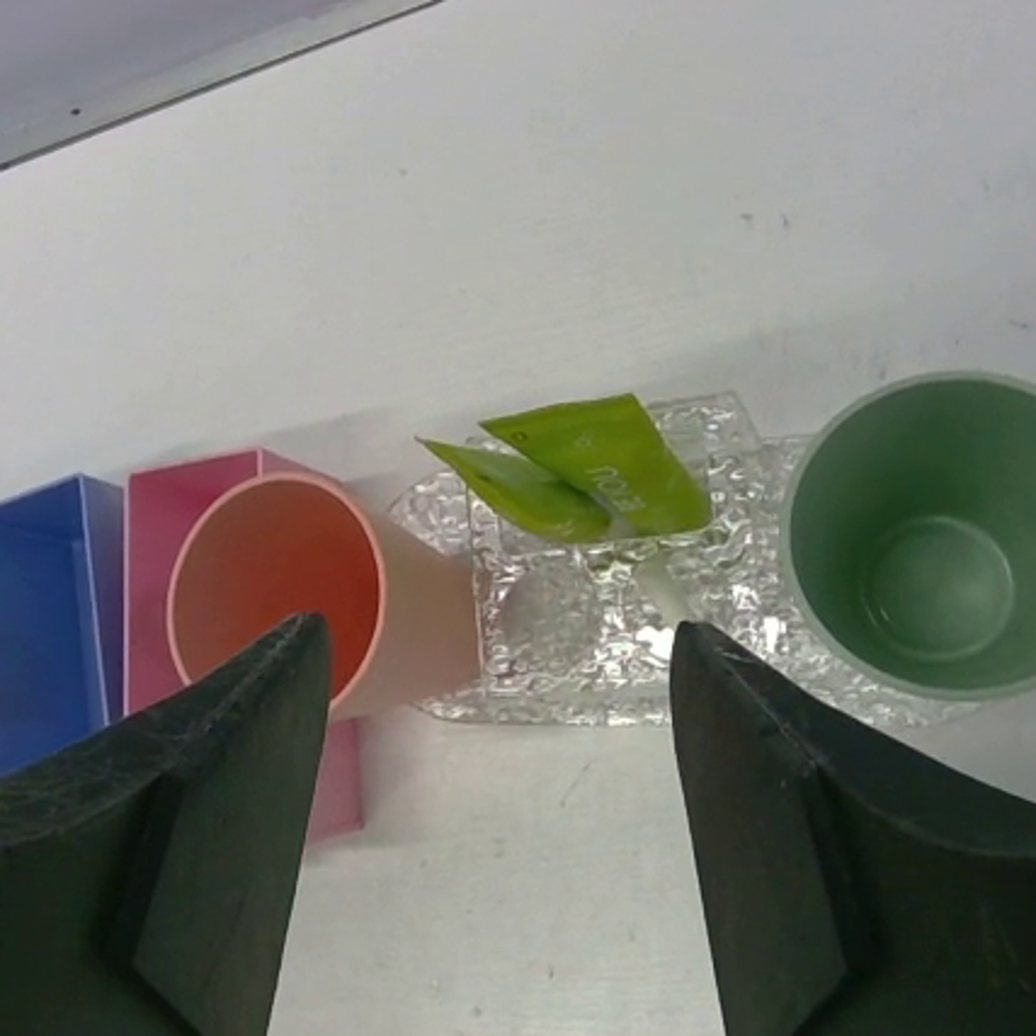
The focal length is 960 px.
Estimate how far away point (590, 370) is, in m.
0.433
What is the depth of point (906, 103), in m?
0.402
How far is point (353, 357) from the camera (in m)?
0.481
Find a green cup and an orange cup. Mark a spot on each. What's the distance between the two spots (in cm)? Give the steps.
Green cup: at (964, 547), depth ≈ 36.1 cm
Orange cup: at (280, 549), depth ≈ 36.5 cm
Difference across the image ≈ 26.0 cm
Depth difference = 36.5 - 36.1 = 0.4 cm
Total distance = sqrt(difference across the image^2 + depth difference^2) = sqrt(26.0^2 + 0.4^2) = 26.0 cm
